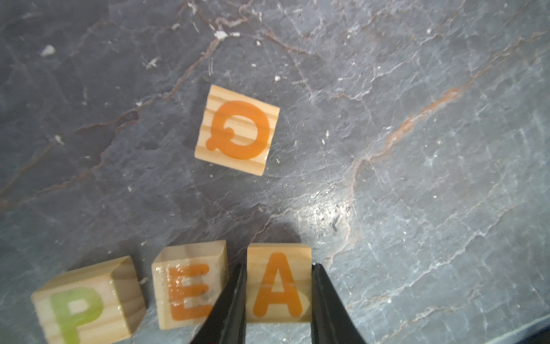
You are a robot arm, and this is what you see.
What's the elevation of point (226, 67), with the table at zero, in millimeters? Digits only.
0
